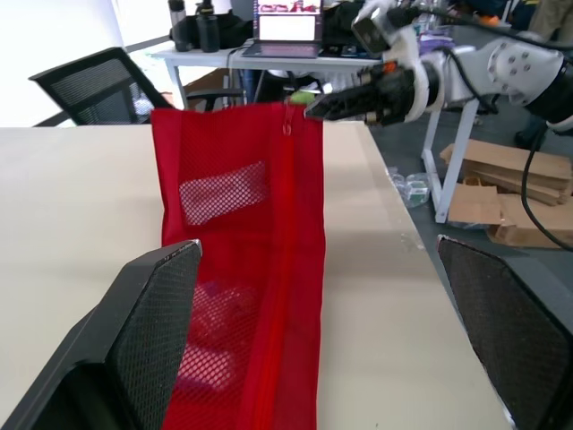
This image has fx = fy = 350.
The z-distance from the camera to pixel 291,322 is 286 mm.
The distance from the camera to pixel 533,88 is 340 mm.
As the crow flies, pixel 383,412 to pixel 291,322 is 92 mm.
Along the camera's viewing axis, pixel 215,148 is 359 mm out.
